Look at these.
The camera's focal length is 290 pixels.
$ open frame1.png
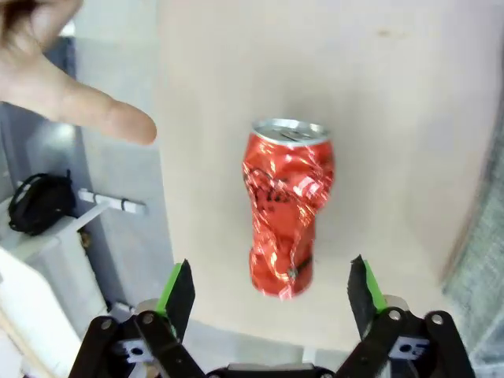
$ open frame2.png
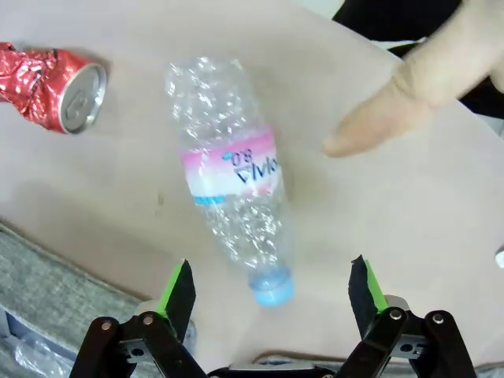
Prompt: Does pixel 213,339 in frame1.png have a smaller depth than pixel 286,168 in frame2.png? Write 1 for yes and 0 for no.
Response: 0

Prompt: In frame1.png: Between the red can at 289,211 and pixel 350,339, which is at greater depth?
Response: pixel 350,339

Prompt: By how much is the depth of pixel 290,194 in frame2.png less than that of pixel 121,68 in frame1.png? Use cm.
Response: 96.5 cm

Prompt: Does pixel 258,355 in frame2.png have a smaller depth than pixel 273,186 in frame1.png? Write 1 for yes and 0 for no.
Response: 0

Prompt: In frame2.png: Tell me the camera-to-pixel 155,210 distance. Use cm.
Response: 21.2 cm

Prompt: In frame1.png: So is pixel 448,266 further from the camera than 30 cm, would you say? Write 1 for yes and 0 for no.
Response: 0

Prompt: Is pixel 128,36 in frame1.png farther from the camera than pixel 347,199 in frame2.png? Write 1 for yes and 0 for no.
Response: 1

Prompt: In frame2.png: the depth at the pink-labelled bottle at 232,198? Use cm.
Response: 16.1 cm

